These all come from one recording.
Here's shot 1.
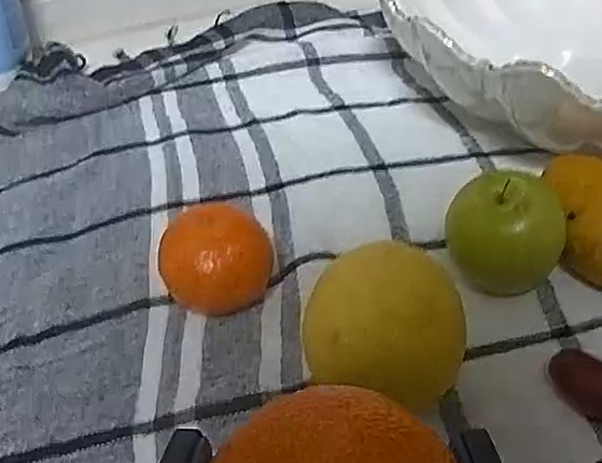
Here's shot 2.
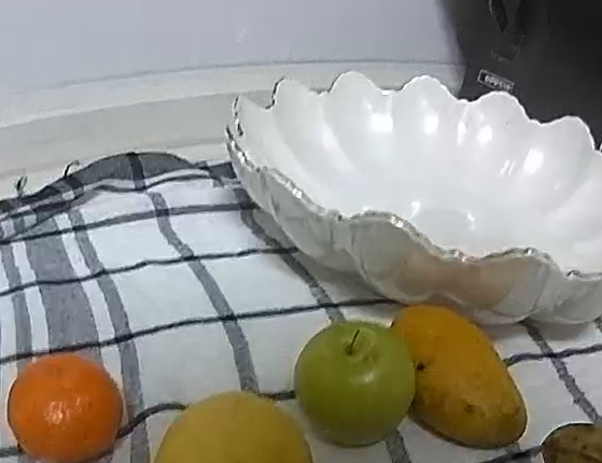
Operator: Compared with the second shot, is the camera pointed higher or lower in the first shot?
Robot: Lower
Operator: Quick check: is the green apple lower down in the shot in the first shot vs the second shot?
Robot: No
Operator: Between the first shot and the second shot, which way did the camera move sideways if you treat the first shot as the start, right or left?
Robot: Right
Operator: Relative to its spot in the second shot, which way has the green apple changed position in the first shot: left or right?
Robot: Right
